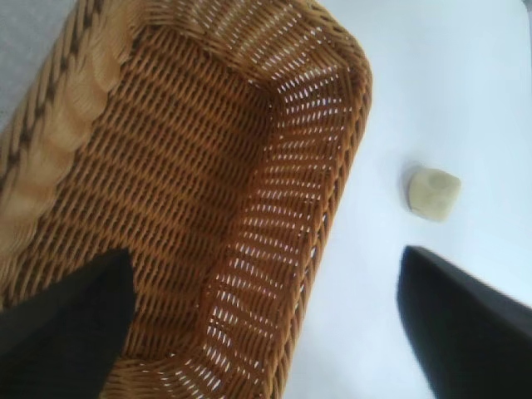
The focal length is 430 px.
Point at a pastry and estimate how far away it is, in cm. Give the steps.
Location: (432, 194)
Endpoints: (420, 216), (443, 171)
Size in pixels = √((443 - 420)² + (216 - 171)²) = 51 px
True size ≈ 5.8 cm
Distance from the camera = focal length · true size / size in pixels = 430 · 5.8 / 51 = 48.9 cm
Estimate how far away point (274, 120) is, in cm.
35.5
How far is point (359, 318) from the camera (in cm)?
43.9
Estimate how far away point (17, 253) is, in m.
0.24
